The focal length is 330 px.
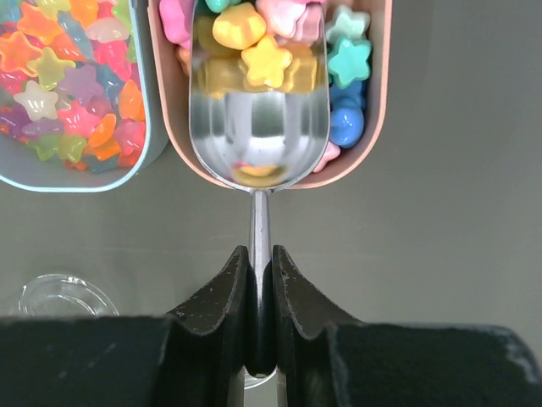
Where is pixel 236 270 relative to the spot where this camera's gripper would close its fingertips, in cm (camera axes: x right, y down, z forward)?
(-0.8, 0.1, -3.9)

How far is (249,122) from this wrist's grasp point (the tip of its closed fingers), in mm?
56

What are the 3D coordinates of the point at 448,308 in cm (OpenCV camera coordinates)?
(12.7, 7.3, 23.4)

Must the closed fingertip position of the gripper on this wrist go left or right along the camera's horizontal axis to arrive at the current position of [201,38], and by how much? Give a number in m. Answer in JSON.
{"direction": "left", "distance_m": 0.026}

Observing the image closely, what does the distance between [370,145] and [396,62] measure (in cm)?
6.2

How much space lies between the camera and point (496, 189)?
0.200 meters

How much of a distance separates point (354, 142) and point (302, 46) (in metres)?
0.050

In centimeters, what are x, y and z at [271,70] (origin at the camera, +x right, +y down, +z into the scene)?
(0.0, -5.5, 13.4)

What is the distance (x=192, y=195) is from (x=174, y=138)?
0.060 m

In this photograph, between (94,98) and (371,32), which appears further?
(94,98)

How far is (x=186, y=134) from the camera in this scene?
0.561ft

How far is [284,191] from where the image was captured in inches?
8.22

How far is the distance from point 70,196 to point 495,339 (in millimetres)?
245

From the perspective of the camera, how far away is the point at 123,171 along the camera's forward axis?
0.595 feet

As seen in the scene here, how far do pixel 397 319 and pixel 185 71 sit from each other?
215 mm

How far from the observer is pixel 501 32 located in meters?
0.170

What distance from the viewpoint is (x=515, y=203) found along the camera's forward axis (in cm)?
20.3

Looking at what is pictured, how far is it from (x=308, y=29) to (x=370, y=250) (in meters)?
0.142

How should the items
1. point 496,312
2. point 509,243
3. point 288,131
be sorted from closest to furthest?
point 288,131 → point 509,243 → point 496,312

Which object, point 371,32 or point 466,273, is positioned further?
point 466,273

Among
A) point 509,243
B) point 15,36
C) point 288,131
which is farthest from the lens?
point 509,243

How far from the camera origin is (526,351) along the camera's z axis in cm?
3.2

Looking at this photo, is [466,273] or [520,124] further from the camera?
[466,273]

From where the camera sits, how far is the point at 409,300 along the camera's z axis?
234 mm

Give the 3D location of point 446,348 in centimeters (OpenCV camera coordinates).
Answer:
(1.7, 1.4, 3.2)

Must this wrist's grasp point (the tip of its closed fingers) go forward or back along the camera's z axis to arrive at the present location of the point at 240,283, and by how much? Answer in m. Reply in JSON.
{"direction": "back", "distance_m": 0.051}

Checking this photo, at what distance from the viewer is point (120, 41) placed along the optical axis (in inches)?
6.40
